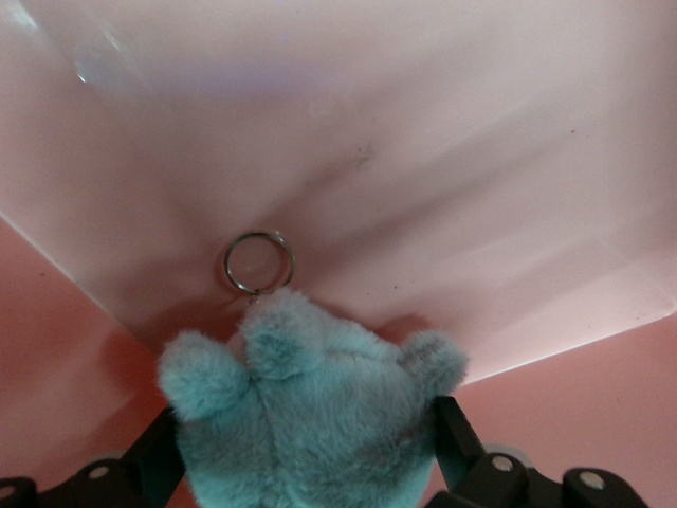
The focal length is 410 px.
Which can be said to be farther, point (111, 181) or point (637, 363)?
point (637, 363)

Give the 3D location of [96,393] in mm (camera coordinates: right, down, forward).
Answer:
(-88, 50, 147)

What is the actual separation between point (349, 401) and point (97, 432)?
0.089 m

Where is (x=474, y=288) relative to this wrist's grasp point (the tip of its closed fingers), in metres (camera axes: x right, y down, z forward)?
(0.065, -0.046, 0.003)

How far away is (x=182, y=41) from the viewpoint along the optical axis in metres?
0.107

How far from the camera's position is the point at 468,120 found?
12.6 centimetres

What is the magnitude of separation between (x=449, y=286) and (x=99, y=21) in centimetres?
14.1

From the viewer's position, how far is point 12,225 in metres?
0.135

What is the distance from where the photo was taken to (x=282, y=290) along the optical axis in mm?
156

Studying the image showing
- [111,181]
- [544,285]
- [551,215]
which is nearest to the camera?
[111,181]

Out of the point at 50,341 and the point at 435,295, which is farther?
the point at 435,295

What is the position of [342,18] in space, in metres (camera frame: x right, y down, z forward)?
(0.000, -0.062, 0.107)

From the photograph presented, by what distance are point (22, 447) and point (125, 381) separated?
0.042m

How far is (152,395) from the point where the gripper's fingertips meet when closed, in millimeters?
68

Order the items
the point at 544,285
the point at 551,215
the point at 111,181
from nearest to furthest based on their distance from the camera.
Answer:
the point at 111,181, the point at 551,215, the point at 544,285

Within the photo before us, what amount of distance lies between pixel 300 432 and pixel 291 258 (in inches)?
2.35

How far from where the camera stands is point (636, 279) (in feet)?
0.562

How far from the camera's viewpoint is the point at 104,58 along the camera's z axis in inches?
4.26

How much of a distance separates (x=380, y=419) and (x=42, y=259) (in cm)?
13.0

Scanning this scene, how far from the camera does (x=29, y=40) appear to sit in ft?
0.343

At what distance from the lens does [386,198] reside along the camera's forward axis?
0.140 meters

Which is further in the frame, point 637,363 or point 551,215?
point 637,363

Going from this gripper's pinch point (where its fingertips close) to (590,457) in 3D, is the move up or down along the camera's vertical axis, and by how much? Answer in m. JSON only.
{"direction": "down", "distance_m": 0.022}

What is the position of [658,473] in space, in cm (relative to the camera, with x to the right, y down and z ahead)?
(11.9, 8.1, 15.2)

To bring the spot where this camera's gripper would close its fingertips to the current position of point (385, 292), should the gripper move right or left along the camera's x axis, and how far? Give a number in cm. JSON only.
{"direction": "right", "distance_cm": 2.9}

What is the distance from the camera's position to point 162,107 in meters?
0.117

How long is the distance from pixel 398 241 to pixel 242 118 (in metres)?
0.068
